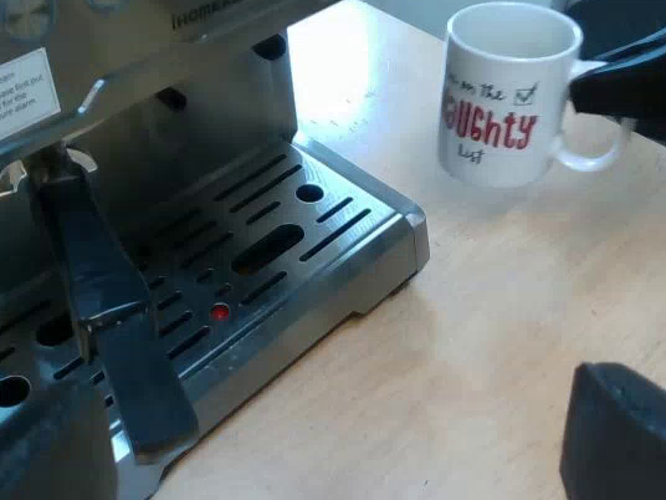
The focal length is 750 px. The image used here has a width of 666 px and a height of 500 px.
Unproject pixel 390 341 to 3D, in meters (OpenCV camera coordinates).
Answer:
(0.038, 0.060, 0.490)

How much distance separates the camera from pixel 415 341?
1.612 feet

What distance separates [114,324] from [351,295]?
238mm

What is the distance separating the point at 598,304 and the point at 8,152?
0.41 m

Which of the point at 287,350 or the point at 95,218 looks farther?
the point at 287,350

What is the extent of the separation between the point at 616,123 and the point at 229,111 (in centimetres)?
37.4

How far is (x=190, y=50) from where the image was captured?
0.927 feet

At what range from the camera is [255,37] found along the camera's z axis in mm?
308

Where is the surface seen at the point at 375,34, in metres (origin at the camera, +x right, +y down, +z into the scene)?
(0.043, -0.216, 0.763)

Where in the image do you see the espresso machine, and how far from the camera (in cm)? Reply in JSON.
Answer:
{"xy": [97, 91], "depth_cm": 25.9}

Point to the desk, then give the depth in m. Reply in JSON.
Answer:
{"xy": [470, 352], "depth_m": 0.488}

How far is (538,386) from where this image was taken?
1.552 ft

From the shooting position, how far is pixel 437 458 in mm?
433

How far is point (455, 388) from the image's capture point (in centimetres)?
46.8

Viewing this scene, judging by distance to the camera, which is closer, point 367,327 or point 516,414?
point 516,414

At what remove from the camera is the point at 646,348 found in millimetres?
500

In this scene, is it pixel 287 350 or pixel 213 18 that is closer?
pixel 213 18

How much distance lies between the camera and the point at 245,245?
1.526 ft

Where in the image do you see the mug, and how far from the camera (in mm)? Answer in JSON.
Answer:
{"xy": [506, 91], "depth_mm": 455}

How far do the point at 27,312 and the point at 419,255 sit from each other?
24.7 centimetres
